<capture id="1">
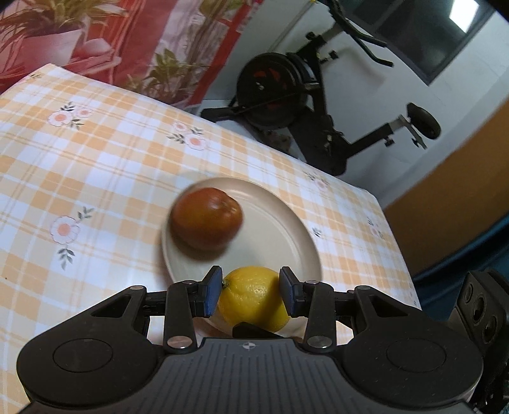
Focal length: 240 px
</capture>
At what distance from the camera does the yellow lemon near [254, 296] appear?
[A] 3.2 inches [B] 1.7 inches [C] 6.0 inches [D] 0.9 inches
[C]
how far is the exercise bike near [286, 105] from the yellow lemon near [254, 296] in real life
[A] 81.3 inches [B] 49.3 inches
[B]
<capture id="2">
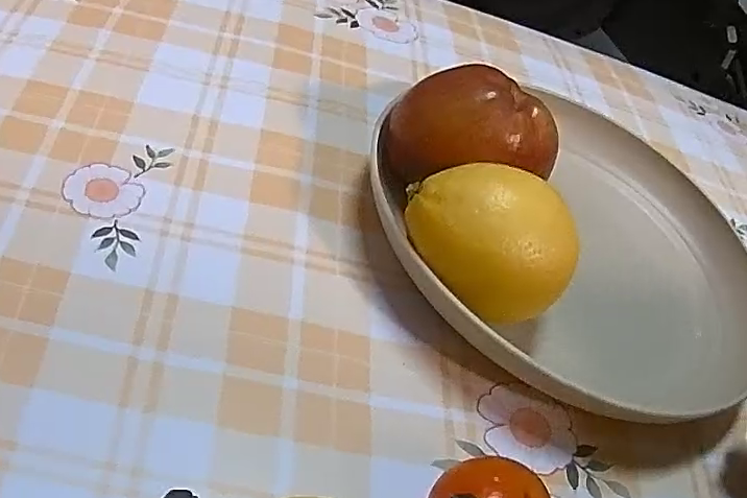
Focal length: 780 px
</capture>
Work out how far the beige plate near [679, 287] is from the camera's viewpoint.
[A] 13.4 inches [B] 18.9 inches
[A]
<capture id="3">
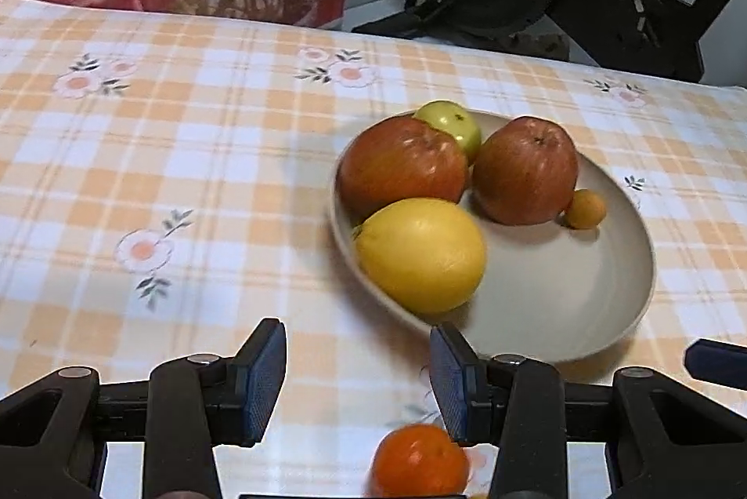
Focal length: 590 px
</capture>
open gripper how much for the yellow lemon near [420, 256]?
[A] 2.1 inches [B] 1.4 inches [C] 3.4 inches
[A]
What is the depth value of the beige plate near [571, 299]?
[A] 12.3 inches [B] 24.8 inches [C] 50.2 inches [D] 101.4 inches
[A]
